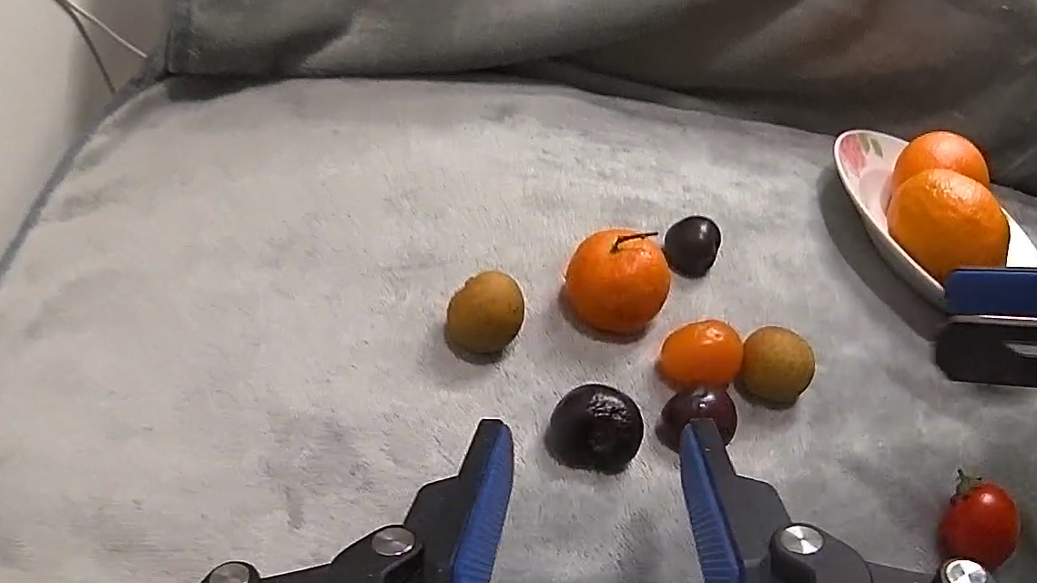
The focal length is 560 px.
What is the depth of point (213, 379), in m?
0.14
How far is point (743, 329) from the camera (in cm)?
21.8
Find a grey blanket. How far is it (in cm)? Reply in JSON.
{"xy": [206, 353], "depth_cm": 14.6}
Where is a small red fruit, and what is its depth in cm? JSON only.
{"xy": [980, 522], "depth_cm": 14.8}
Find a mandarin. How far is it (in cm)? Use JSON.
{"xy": [944, 218], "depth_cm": 22.6}
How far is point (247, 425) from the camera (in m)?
0.14
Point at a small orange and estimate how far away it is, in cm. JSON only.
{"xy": [701, 353], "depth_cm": 18.3}
